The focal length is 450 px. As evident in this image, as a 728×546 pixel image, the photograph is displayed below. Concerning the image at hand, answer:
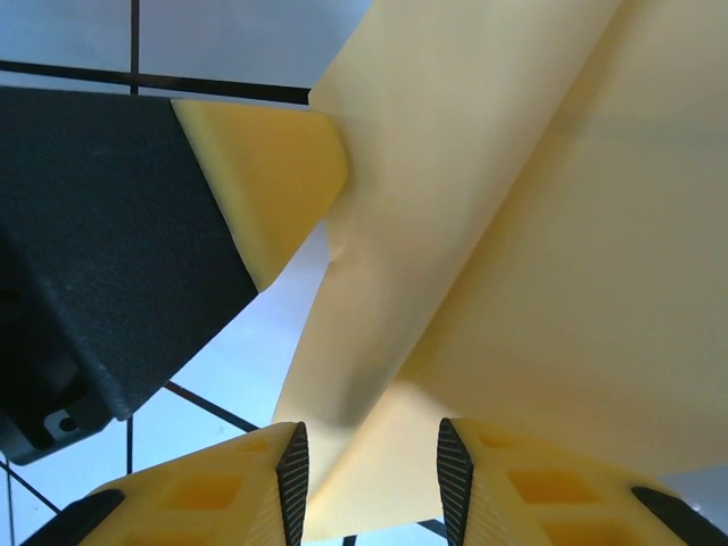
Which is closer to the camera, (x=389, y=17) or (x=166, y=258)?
(x=166, y=258)

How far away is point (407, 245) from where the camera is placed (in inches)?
4.17

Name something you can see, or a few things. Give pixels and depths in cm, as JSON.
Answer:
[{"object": "paper", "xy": [535, 226], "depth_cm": 9.2}]

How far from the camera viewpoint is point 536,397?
0.10 m

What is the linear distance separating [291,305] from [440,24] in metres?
0.08

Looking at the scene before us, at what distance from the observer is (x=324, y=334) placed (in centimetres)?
12.2

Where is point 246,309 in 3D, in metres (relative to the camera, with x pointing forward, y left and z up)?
(0.135, 0.035, -0.010)

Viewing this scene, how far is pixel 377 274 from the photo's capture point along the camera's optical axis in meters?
0.11

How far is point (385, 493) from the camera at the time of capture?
0.12 meters

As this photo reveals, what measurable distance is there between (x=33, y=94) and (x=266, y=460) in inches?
2.58

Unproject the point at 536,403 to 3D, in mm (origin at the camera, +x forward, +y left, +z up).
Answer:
(98, -38, -27)

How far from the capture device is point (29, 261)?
0.07 m

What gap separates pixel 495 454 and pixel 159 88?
5.37 inches

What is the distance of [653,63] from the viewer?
0.08m

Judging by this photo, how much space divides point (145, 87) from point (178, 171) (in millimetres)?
87

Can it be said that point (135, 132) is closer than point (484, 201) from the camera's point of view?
Yes

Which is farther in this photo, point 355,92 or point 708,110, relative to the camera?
point 355,92

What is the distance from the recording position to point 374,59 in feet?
0.33
